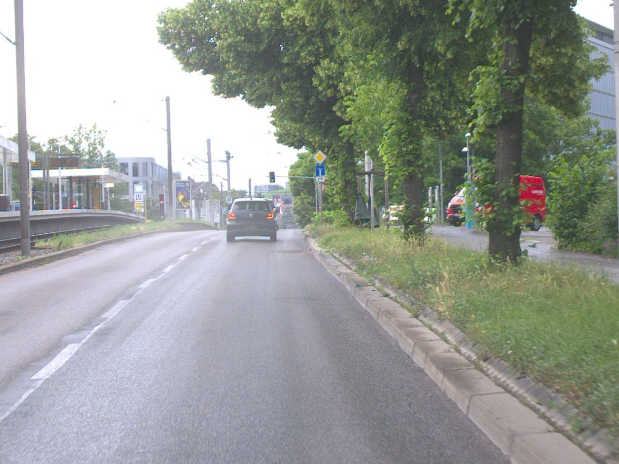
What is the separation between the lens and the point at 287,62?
50.5m

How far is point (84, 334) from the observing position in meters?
17.0

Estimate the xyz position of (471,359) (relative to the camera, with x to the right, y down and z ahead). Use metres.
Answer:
(1.35, 1.05, 12.89)

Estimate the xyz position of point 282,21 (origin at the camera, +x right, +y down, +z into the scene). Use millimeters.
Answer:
(-848, -6663, 49048)

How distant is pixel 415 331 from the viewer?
15320mm

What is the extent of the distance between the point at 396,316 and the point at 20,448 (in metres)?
8.46

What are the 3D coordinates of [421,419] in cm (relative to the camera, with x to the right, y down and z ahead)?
(78, 129, 1073)

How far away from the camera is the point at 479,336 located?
44.4ft

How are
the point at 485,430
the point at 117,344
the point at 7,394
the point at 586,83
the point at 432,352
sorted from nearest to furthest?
the point at 485,430, the point at 7,394, the point at 432,352, the point at 117,344, the point at 586,83

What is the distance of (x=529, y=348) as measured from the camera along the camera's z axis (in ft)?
38.6

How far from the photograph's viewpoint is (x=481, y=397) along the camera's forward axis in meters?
10.7

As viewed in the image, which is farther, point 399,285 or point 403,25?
point 403,25

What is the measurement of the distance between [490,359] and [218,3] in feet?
130

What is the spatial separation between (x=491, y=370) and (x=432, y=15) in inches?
742

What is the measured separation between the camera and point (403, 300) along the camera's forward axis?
759 inches

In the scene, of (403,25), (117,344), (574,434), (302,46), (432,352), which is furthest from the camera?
(302,46)

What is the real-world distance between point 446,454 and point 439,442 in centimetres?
51

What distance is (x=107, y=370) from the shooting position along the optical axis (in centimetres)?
1351

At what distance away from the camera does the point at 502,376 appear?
1157 centimetres

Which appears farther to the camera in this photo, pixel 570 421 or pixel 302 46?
pixel 302 46

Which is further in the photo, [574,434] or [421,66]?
[421,66]

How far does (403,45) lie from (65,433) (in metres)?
20.8

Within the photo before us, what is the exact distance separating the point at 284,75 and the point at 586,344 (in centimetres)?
3913
